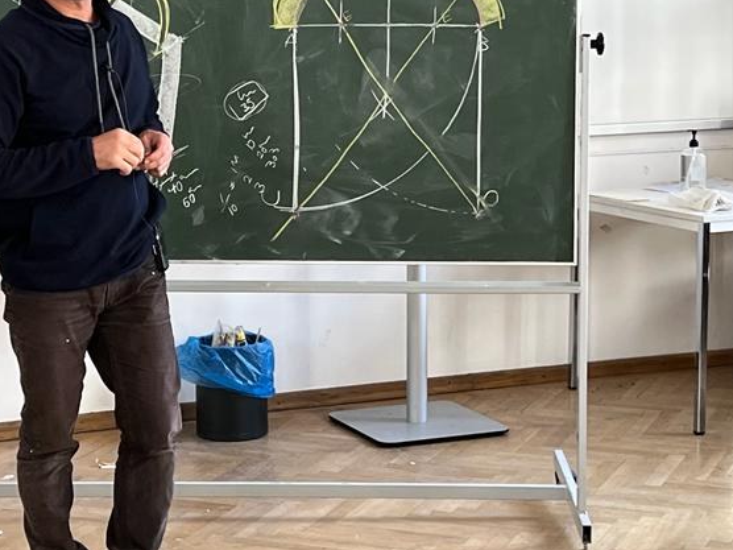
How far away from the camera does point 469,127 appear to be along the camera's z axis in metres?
4.45

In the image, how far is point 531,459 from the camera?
17.2 feet

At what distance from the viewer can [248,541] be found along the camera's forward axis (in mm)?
4370

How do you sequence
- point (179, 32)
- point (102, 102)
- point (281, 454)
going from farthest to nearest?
point (281, 454) > point (179, 32) > point (102, 102)

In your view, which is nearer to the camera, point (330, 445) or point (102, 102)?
point (102, 102)

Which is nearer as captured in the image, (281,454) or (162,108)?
(162,108)

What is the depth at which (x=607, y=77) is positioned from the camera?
6.23m

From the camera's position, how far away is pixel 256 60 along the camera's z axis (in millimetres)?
4412

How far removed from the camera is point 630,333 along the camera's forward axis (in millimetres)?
6463

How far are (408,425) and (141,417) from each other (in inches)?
78.0

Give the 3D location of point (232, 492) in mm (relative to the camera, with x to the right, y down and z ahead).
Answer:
(-388, 631, 4648)

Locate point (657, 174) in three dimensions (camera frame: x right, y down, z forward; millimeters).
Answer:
(1151, -398, 6424)

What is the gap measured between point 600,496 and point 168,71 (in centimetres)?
179

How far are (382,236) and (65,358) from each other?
1.15 metres

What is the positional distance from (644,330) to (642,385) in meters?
0.31

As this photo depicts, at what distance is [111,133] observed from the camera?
3438mm

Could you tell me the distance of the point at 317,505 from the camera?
15.4 feet

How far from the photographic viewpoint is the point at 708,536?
14.6 feet

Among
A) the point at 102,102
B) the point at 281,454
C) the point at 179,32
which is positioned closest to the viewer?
the point at 102,102

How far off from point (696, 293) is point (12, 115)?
3754 millimetres

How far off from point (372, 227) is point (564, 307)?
201cm

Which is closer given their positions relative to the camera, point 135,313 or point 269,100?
point 135,313

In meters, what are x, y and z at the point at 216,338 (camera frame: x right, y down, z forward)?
(-0.51, 0.21, 5.43)
